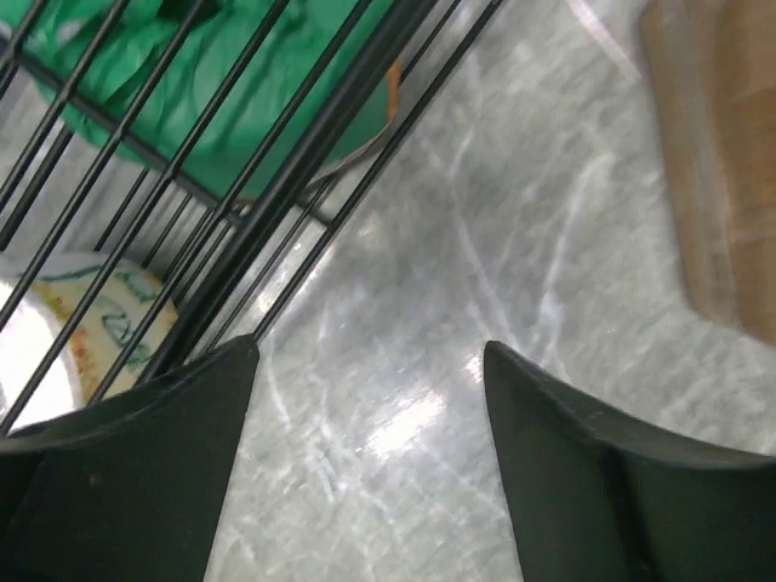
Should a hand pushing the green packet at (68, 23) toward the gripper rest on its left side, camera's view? yes
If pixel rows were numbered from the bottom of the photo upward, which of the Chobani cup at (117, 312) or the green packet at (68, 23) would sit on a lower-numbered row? the Chobani cup
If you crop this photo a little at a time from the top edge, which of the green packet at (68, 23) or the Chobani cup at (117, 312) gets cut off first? the green packet
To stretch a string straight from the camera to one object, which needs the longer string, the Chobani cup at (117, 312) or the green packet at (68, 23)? the Chobani cup
